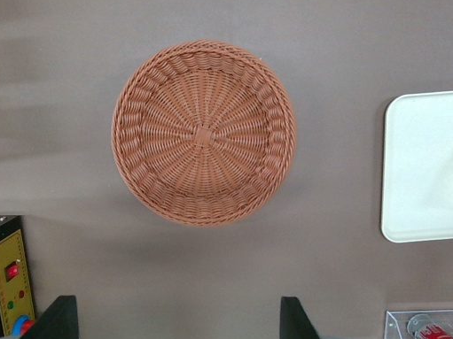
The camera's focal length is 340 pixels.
gripper pushed 27 centimeters where it points... still short of the basket seen at (201,131)? (yes/no)
yes
How much should the hand move in the plane perpendicular to the gripper's axis to point right at the basket seen at (201,131)? Tell me briefly.
0.5 centimeters right and 8.3 centimeters up in the tool frame.
